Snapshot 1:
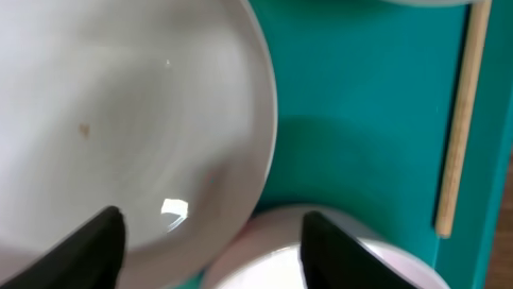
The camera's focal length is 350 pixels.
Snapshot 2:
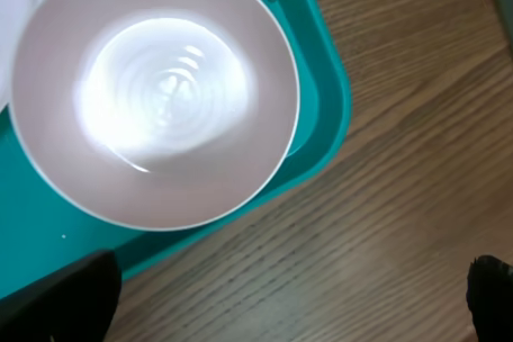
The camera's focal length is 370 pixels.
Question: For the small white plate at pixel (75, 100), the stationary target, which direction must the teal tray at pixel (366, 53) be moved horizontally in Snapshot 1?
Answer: left

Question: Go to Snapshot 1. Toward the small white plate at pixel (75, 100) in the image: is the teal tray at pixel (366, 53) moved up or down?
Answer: down

